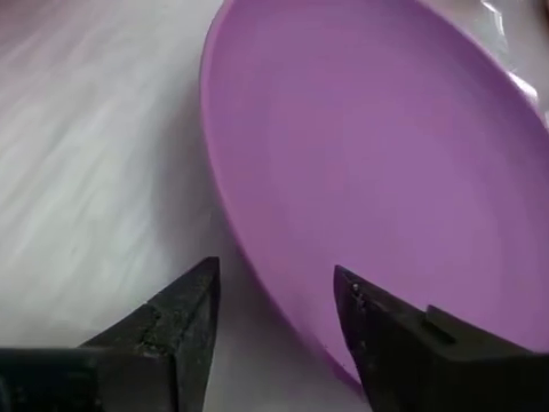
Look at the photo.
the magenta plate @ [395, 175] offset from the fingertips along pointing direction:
67 millimetres
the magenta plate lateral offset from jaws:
right 63 millimetres
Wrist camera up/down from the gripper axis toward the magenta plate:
up
